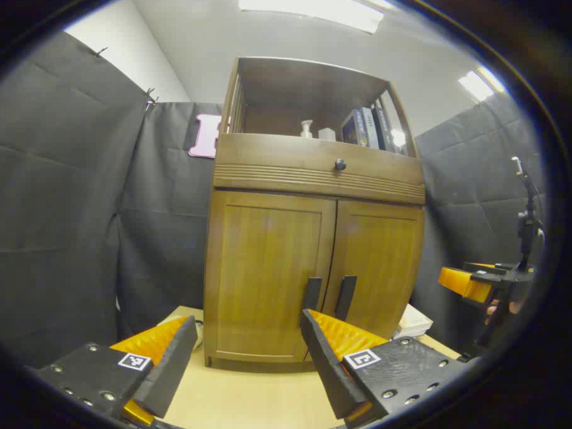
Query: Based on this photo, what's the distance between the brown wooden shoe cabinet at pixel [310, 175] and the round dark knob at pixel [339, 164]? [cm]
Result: Straight line: 8.0 centimeters.
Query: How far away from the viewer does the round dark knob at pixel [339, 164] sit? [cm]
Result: 46.0 centimeters, roughly.
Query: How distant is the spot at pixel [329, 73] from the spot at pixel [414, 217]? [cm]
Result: 68.7 centimeters or so.
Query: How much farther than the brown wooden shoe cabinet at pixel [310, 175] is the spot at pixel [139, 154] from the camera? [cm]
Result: That's about 39.8 centimeters.
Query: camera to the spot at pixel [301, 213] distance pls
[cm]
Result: 45.6 centimeters, roughly.
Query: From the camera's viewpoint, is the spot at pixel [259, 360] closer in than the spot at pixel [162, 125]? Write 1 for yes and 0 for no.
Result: 1
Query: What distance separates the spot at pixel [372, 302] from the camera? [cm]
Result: Somewhere near 46.6 centimeters.
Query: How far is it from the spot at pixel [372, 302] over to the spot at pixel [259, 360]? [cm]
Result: Just about 36.1 centimeters.
